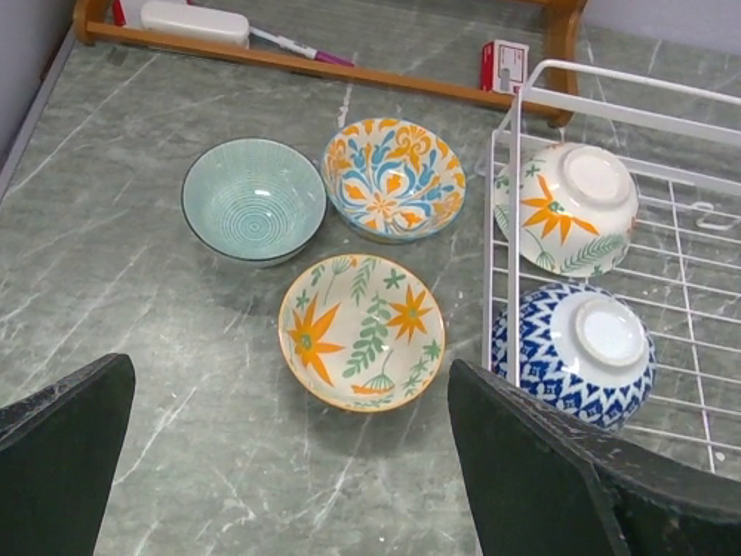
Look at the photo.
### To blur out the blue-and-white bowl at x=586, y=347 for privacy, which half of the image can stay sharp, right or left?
left

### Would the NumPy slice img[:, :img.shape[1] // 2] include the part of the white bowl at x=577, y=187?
no

